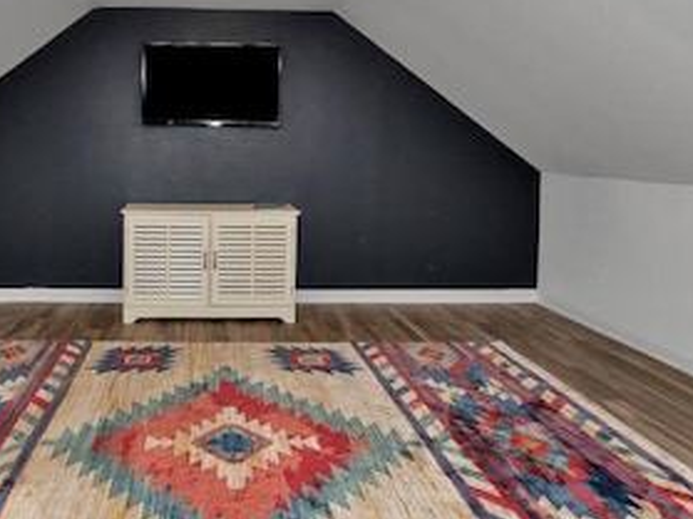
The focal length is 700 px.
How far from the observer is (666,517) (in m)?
2.36

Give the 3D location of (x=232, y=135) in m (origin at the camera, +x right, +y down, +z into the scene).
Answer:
(-0.81, -0.87, 4.74)

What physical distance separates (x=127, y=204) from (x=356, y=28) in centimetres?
200

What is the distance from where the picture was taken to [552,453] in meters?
2.74

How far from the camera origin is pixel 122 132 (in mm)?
4551

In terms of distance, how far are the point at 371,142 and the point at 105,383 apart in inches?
104

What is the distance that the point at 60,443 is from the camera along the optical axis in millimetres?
2469

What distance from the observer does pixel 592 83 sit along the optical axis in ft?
11.4

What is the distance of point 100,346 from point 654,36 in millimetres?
2925

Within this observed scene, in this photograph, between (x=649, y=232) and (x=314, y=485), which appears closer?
(x=314, y=485)

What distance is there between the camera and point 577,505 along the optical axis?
2.38 metres

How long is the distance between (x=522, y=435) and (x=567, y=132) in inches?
79.9

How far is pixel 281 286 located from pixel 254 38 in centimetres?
173

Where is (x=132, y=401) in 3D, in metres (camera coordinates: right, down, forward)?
(-0.92, 0.60, 2.93)

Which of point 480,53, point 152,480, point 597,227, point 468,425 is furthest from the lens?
point 597,227

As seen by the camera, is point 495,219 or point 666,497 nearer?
point 666,497

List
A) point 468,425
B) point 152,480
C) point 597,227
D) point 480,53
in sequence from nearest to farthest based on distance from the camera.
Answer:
1. point 152,480
2. point 468,425
3. point 480,53
4. point 597,227

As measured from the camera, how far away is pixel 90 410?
110 inches

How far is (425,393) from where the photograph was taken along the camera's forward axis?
3285 mm

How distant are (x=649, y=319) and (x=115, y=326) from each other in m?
2.97

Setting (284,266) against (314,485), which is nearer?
(314,485)

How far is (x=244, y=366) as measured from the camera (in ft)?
11.5

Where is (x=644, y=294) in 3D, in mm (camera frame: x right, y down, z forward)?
(1559, 157, 4214)
